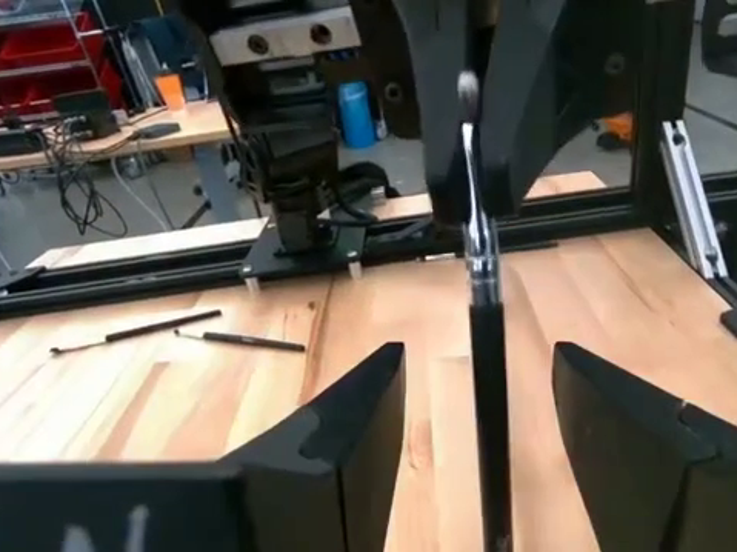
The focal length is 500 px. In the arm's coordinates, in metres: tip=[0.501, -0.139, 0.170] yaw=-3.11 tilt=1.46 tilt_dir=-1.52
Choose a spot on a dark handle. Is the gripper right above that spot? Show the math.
Dark handle: pixel (163, 325)
Where the gripper would land: (482, 368)
Error right in the image ≈ -0.286 m
Error up in the image ≈ 0.308 m
Image right, in the arm's axes = (cos(yaw), sin(yaw)) = (cos(-3.11), sin(-3.11)) = (-1.000, -0.032)
Image up, in the arm's axes = (-sin(yaw), cos(yaw)) = (0.032, -1.000)
Move = error right · image right + error up · image up = -0.286 · (-1.000, -0.032) + 0.308 · (0.032, -1.000) = (0.296, -0.299) m
Goal = tip + move = (0.501, -0.139) + (0.296, -0.299) = (0.797, -0.438) m
Distance to move = √(0.296² + (-0.299)²) = 0.421 m
Lined up (within 0.02 m)? 0.421 ≥ 0.02, so no
